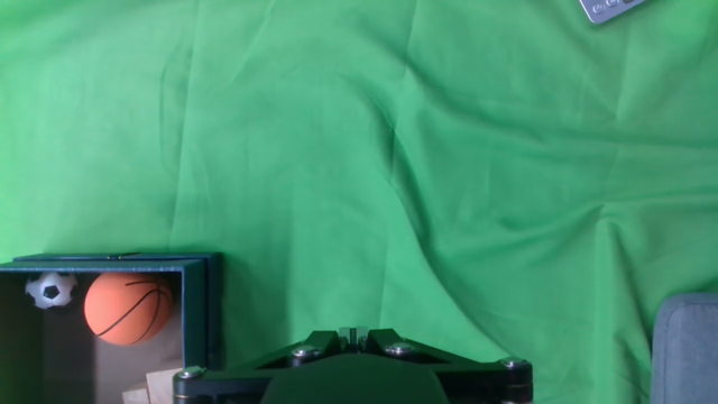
For the box near (195, 326) versus the surface at (290, 228), closer to the camera is the box near (195, 326).
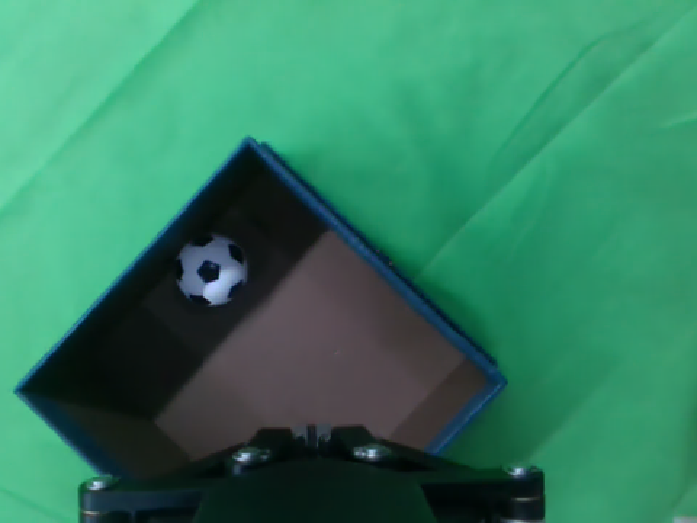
For the surface at (196, 209) versus the surface at (559, 86), closer to the camera is the surface at (196, 209).
